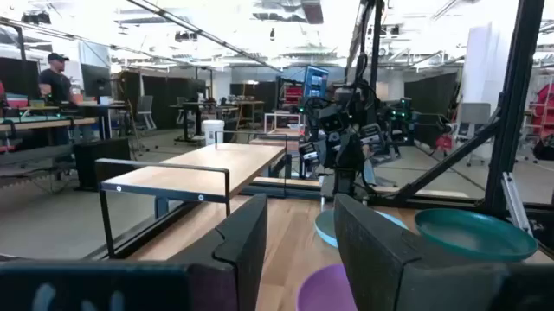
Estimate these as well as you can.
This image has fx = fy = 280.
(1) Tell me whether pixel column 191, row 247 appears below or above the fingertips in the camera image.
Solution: below
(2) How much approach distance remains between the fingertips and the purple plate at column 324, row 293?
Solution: 202 millimeters
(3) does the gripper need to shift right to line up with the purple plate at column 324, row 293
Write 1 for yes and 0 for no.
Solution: 1
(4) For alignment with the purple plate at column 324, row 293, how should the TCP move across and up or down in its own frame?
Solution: right by 52 millimeters, down by 252 millimeters
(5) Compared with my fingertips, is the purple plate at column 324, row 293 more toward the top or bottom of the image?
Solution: bottom
